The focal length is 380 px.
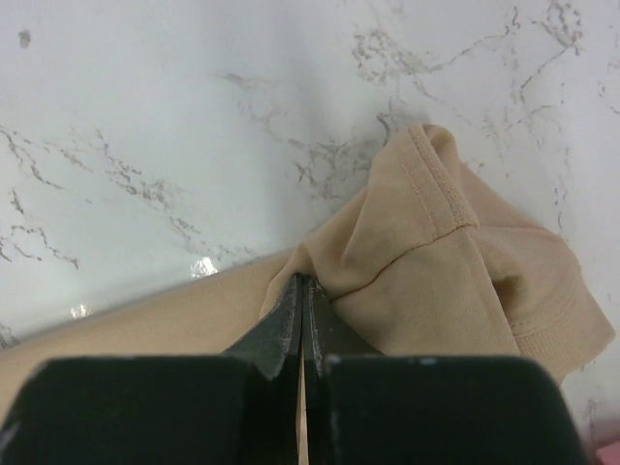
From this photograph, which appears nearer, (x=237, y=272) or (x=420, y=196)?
(x=420, y=196)

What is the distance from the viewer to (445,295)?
0.127 m

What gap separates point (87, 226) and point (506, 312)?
0.168 metres

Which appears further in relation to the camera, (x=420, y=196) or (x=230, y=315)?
(x=230, y=315)

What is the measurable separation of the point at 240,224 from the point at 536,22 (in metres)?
0.134

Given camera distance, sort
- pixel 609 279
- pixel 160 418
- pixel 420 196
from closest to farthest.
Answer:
pixel 160 418, pixel 420 196, pixel 609 279

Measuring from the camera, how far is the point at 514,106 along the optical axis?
0.142 m

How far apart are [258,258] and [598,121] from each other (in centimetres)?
14.1

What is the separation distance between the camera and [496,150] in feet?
0.475

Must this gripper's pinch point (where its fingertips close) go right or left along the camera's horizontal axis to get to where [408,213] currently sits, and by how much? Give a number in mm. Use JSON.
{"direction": "right", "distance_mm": 36}

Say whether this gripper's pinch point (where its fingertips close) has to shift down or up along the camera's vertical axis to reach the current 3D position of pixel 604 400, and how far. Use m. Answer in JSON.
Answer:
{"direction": "down", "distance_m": 0.051}

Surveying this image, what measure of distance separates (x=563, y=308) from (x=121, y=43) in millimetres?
192

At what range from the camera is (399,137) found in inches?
5.29

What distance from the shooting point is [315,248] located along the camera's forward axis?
142 mm

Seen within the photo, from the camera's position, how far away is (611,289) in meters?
0.153

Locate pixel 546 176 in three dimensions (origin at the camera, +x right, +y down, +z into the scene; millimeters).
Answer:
(93, -22, 146)

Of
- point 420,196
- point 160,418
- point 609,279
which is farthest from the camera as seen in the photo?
point 609,279

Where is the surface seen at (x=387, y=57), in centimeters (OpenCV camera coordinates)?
(2.9, -6.6, 14.1)

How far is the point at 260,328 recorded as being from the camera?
3.75 inches

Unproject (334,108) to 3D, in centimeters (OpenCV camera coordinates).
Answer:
(1.0, -4.8, 14.5)

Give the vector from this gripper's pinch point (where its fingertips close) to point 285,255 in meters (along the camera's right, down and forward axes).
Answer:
(-0.007, -0.012, 0.004)

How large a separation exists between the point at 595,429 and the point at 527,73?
0.503 feet

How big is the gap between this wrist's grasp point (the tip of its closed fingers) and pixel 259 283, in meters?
0.019

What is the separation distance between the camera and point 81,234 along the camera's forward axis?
15.8cm

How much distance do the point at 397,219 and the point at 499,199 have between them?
0.044m

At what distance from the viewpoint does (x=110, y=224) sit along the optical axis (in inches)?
6.15

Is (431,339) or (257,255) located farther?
(257,255)
